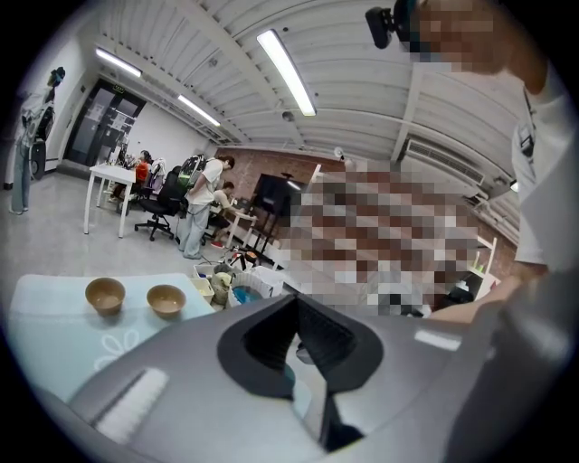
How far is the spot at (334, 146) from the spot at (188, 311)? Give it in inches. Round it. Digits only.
139
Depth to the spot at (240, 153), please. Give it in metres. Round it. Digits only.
4.01
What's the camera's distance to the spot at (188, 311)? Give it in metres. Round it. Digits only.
0.33
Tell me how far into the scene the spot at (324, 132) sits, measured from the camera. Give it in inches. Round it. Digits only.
96
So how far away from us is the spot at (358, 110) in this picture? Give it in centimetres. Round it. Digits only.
155
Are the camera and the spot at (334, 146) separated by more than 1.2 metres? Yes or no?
Yes
